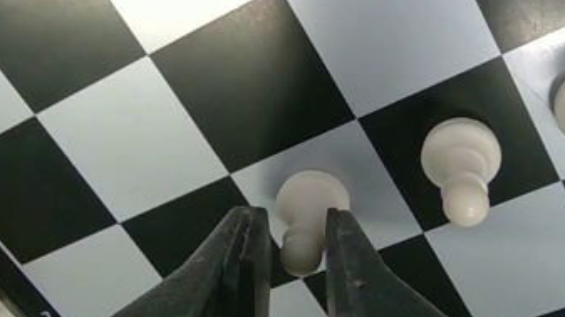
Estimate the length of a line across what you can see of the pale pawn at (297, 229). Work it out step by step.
Real span ≈ 2.2 cm
Edges: (281, 263), (326, 173)
Span in pixels = √((326 - 281)² + (263 - 173)²) = 101 px
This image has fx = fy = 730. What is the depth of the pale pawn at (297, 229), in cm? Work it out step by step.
Depth = focal length · real span / span in pixels = 730 · 2.2 / 101 = 15.9 cm
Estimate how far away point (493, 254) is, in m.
0.162
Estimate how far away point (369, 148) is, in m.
0.153
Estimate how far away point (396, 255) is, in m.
0.165
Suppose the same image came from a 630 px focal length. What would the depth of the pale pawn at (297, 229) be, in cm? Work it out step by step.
Depth = focal length · real span / span in pixels = 630 · 2.2 / 101 = 13.7 cm
